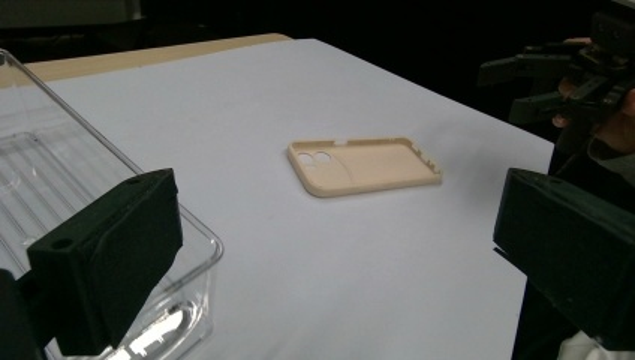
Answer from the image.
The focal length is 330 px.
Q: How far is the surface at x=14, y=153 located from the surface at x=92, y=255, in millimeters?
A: About 289 mm.
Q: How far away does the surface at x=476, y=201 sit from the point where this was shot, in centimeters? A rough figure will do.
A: About 36 cm.
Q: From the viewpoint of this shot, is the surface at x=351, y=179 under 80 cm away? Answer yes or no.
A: Yes.
